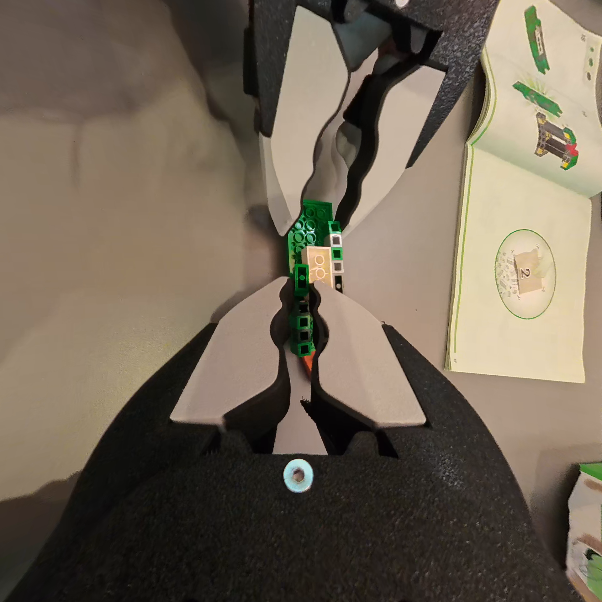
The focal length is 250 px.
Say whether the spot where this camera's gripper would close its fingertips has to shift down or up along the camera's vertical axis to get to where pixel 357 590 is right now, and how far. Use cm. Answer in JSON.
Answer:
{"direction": "down", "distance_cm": 5.2}

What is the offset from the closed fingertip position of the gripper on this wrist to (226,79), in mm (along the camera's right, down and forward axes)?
(-48, -133, 19)

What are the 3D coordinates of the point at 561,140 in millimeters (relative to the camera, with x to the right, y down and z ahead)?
(241, -148, 233)

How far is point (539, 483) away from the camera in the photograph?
237 mm

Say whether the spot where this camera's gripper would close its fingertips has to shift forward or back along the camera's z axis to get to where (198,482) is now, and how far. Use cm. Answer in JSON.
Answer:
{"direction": "back", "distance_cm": 9.5}

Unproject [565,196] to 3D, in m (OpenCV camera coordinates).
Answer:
(0.273, -0.108, 0.261)

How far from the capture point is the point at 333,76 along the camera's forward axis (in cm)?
10.1

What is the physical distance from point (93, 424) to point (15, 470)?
3.6 centimetres

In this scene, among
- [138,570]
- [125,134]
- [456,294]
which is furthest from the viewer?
[456,294]

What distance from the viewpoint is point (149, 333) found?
144mm

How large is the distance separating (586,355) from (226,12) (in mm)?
437

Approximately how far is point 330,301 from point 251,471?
70 millimetres

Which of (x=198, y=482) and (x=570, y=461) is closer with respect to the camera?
(x=198, y=482)

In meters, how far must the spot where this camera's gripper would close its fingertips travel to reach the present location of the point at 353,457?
0.101

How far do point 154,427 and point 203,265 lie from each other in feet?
0.359

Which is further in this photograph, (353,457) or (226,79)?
(226,79)

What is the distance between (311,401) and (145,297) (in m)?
0.118

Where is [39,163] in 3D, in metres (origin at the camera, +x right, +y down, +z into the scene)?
(-0.136, -0.071, 0.131)

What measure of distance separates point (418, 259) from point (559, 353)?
0.187 m

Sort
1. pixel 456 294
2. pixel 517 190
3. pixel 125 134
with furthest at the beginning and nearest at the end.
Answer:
pixel 517 190 → pixel 456 294 → pixel 125 134

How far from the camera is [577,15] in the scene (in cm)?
28.0

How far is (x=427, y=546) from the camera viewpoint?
0.135 ft

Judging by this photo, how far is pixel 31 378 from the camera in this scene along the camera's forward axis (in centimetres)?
12.7

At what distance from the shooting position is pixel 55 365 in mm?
131

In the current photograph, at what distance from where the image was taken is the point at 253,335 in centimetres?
8.9

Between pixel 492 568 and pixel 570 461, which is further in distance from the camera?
pixel 570 461

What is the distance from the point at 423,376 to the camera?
7.5 centimetres
